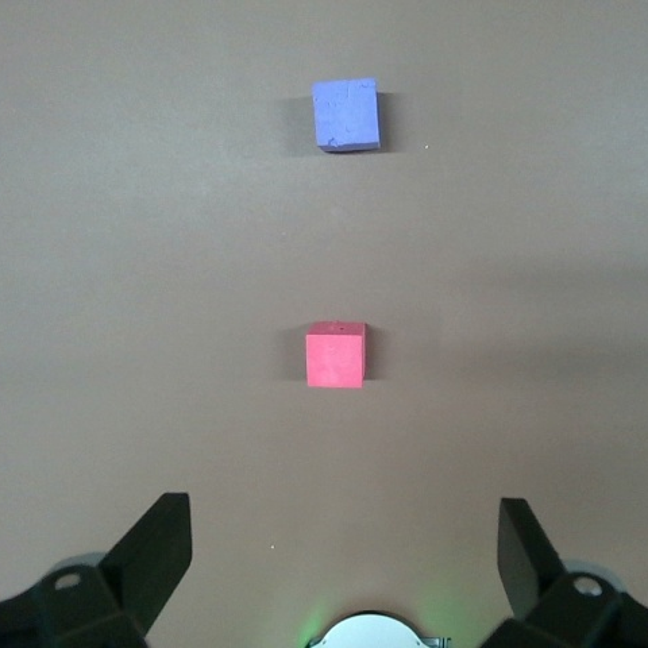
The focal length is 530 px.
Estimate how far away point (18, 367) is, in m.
0.635
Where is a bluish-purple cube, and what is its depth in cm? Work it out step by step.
Location: (344, 104)
Edges: (315, 117), (377, 113)
Size in pixels = √((377 - 315)² + (117 - 113)²) = 62 px
Real size ≈ 6.0 cm
Depth = focal length × real size / size in pixels = 530 × 6.0 / 62 = 51.3 cm
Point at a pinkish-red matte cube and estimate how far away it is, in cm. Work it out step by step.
Location: (334, 343)
Edges: (334, 386), (336, 321)
Size in pixels = √((336 - 334)² + (386 - 321)²) = 65 px
Real size ≈ 7.2 cm
Depth = focal length × real size / size in pixels = 530 × 7.2 / 65 = 58.7 cm
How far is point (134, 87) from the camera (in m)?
0.558
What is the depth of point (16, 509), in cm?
68.0
